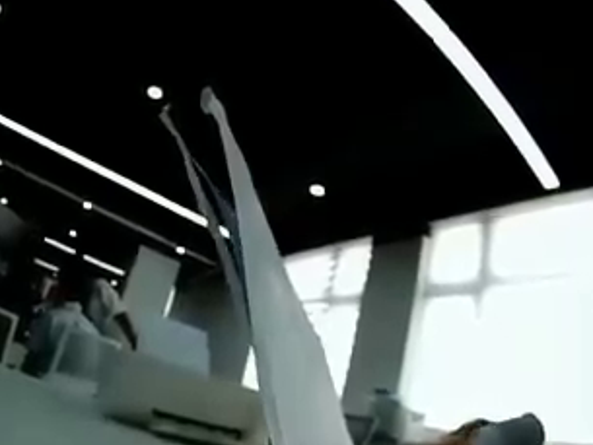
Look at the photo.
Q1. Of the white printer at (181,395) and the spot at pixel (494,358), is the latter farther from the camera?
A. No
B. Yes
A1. B

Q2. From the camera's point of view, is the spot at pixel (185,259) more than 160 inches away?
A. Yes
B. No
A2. A

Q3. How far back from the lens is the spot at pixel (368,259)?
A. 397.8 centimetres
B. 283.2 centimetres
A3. A

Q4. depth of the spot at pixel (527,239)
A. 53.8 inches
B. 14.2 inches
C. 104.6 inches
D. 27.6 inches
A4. C

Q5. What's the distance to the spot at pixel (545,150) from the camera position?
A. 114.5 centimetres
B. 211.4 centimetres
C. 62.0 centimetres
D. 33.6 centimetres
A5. B

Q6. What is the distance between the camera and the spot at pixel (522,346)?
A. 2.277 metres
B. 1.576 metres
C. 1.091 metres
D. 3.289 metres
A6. A

